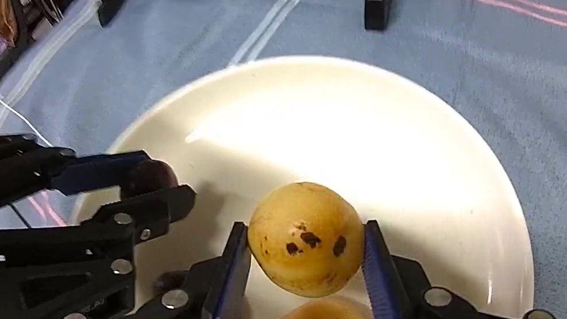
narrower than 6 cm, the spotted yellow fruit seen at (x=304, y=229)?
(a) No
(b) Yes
b
